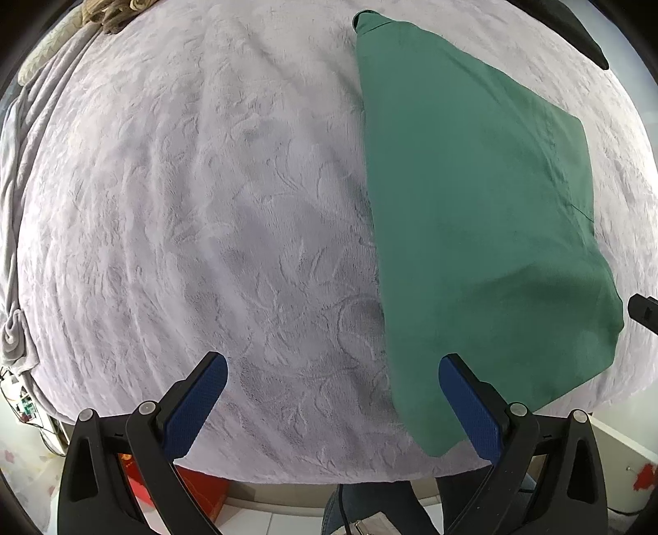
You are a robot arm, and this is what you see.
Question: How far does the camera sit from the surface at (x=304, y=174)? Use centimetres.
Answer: Estimated at 20.8 centimetres.

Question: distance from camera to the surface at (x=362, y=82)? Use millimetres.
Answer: Roughly 181 millimetres.

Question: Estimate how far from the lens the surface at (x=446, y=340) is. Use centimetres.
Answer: 16.0 centimetres.

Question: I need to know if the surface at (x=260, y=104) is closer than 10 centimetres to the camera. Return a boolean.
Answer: False

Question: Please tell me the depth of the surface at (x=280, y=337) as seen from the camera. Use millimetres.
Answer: I'd say 205 millimetres.

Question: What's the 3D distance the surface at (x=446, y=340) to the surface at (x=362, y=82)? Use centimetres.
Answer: 23.1 centimetres

